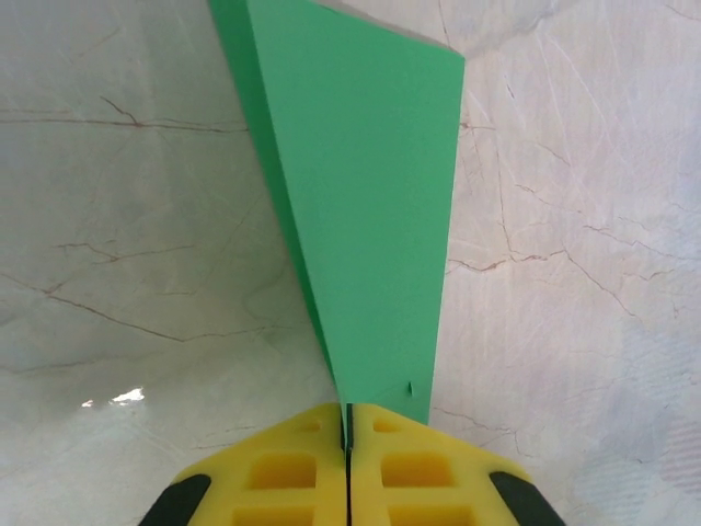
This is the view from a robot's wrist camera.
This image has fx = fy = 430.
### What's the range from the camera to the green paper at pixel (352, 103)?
Roughly 113 mm.

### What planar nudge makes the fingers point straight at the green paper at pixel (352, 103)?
That's 1 mm right and 61 mm up.

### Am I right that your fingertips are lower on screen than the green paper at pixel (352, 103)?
Yes.

